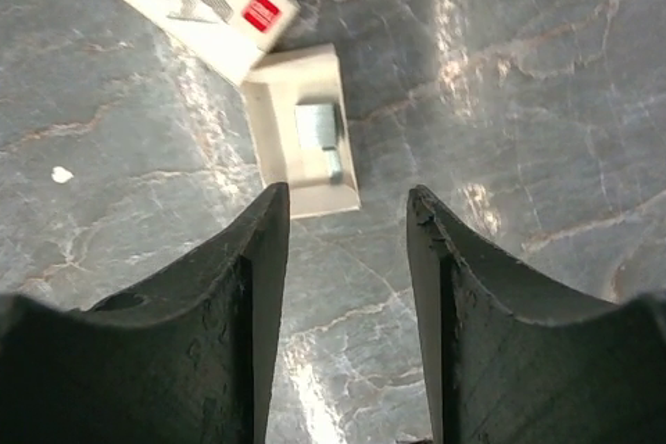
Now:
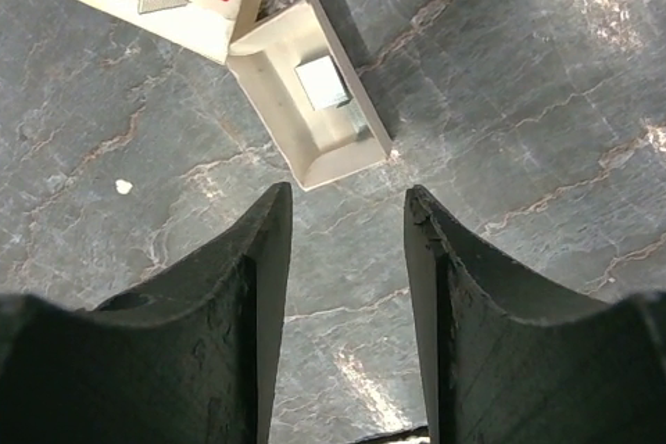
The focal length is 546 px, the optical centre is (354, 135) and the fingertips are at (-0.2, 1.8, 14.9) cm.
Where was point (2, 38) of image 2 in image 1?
out of view
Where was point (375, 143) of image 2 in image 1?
[348, 190]
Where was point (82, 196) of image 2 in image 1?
[5, 174]
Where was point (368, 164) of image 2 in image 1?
[335, 207]
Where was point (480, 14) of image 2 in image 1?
[466, 103]
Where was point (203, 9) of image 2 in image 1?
[237, 32]
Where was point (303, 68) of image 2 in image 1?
[302, 108]
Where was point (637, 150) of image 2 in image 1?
[552, 241]
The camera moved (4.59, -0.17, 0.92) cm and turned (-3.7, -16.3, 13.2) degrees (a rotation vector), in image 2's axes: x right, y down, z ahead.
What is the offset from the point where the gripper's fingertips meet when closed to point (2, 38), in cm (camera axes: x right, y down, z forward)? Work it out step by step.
Match in image 1: out of view, so can't triangulate
Depth by eye ~ 19.0 cm
Right of the camera ~ -12.4 cm
Down from the camera ~ -3.4 cm
Offset = (right, down, depth) - fingertips = (-12.4, -3.4, 19.0) - (-0.2, 1.8, 14.9) = (-12.2, -5.2, 4.1) cm
Between the fingers? no
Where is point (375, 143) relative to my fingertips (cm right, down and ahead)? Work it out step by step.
Match in image 1: (348, 190)
Lens distortion: small
With the camera's turn undone = (348, 190) rotated by (3.7, 16.3, -13.2) degrees = (515, 138)
Shift in x = 515 - 375 = 140 px
Pixels from centre = 515 - 354 = 161 px
Depth = (focal length * move right - pixels from centre * move ahead) / shift = (546 * 4.59 - 161 * 0.92) / 140 = (2506.14 - 148.12) / 140 = 2358.02 / 140 = 16.8 cm
Right of the camera = (x - centre x) * depth / focal length = (375 - 354) * 16.8 / 546 = 0.6 cm
Down from the camera = (y - centre y) * depth / focal length = (143 - 135) * 16.8 / 546 = 0.2 cm
Offset = (right, down, depth) - fingertips = (0.6, 0.2, 16.8) - (-0.2, 1.8, 14.9) = (0.8, -1.6, 1.9) cm
Between the fingers? no
